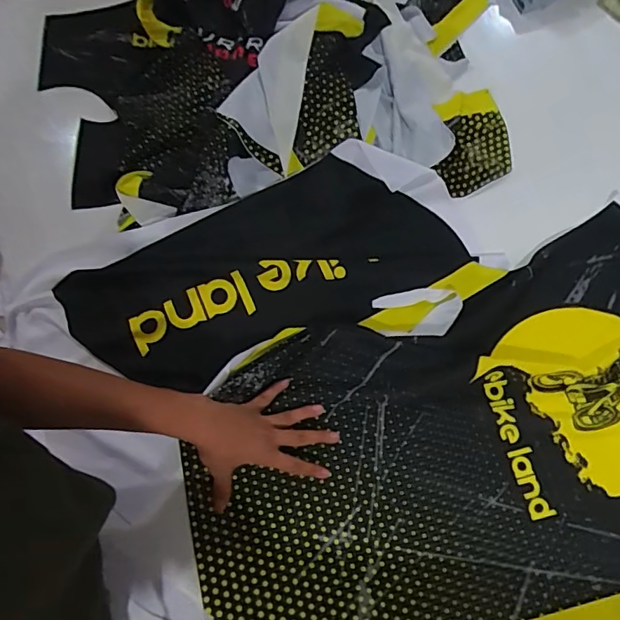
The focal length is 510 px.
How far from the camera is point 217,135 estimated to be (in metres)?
0.741

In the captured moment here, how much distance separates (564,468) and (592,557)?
0.102 m

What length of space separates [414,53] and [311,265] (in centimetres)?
40.0

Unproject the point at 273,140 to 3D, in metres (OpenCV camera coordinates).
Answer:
(-0.052, -0.244, 0.738)

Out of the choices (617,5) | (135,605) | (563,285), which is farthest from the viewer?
(617,5)

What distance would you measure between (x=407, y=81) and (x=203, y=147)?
33.1cm

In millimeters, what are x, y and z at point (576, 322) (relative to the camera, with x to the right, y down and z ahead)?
(358, 17, 690)

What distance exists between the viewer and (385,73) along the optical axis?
789 millimetres

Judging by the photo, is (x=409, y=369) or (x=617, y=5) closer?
(x=409, y=369)

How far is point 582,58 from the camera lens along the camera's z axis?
85.7cm

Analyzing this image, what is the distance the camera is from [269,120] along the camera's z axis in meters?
0.726

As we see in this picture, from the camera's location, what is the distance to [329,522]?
0.617 metres

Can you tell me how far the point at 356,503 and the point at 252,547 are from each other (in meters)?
0.134

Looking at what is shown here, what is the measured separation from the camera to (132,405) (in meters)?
0.531

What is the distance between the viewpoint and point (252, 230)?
0.733 meters

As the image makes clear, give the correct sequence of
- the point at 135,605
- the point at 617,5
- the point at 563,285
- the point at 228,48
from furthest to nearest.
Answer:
1. the point at 617,5
2. the point at 228,48
3. the point at 563,285
4. the point at 135,605

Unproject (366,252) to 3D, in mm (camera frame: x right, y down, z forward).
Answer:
(79, -81, 718)

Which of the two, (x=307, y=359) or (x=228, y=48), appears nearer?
(x=307, y=359)

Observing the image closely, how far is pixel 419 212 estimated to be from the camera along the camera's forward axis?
0.740m

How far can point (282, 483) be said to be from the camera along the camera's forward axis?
0.629 meters

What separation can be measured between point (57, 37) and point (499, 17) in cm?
76.7

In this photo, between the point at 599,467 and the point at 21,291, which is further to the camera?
the point at 21,291

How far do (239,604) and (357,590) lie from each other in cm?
13.7
